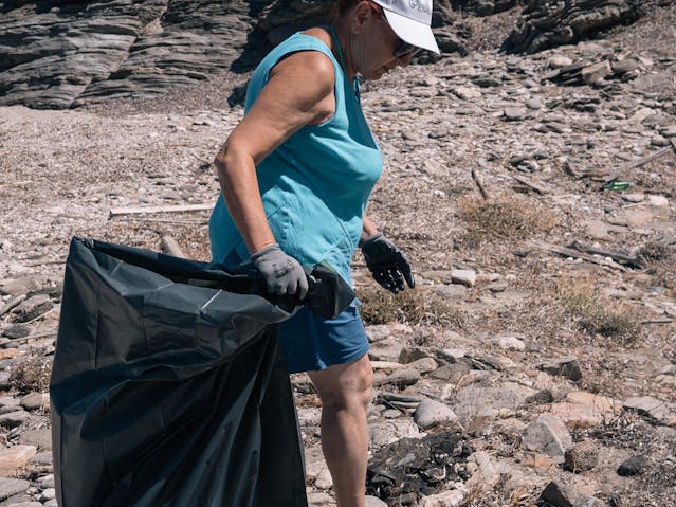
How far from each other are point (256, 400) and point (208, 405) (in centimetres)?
13

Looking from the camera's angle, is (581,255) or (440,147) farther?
(440,147)

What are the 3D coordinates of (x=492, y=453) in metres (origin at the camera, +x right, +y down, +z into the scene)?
(0.65, 0.84, 4.07)

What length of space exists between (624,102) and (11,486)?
10469 millimetres

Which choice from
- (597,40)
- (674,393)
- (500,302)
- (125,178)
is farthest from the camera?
(597,40)

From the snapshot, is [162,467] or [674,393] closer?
[162,467]

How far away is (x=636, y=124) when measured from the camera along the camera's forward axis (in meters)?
11.7

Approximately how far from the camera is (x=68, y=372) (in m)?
2.37

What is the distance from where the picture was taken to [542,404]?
4589mm

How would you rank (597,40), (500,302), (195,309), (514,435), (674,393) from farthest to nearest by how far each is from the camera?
1. (597,40)
2. (500,302)
3. (674,393)
4. (514,435)
5. (195,309)

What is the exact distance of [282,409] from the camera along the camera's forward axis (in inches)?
99.8

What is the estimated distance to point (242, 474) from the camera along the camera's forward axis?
8.12 feet

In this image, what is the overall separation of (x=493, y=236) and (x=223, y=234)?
5452mm

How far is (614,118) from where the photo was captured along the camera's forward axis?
12015 mm

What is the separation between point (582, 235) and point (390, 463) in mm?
4963

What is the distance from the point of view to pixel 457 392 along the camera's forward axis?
4724 mm

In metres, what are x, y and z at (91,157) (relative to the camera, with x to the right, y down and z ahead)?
(-3.15, -1.23, 11.79)

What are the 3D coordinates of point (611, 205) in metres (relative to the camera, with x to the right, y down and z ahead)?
(2.65, -0.47, 9.32)

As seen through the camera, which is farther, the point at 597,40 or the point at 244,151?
the point at 597,40

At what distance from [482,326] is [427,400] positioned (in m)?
1.36

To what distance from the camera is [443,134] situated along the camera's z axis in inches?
478

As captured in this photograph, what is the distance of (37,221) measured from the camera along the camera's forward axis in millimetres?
8655

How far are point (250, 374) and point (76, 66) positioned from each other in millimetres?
16773
